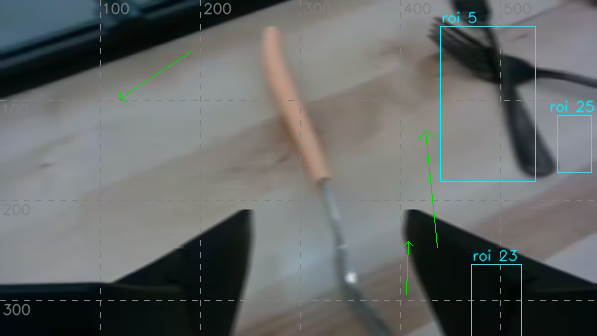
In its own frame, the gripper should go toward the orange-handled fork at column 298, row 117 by 0.012 m to the left and 0.025 m up.
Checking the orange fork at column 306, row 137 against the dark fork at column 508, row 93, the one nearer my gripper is the orange fork.
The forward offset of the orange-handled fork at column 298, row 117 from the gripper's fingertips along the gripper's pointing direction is 0.073 m.
